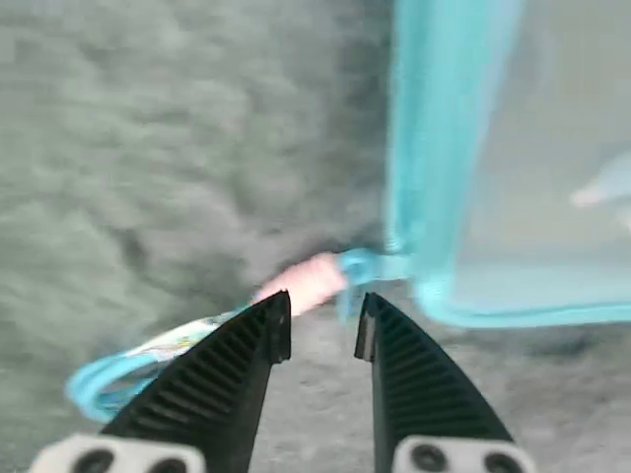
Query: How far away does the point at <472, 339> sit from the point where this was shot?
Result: Roughly 18.5cm
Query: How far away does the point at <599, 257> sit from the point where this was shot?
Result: Roughly 16.1cm
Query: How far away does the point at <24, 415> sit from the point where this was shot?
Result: Roughly 20.9cm
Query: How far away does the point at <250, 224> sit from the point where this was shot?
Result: Roughly 15.0cm
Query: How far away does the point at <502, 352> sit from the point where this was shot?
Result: Roughly 18.9cm
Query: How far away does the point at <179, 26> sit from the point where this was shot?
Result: Roughly 11.4cm
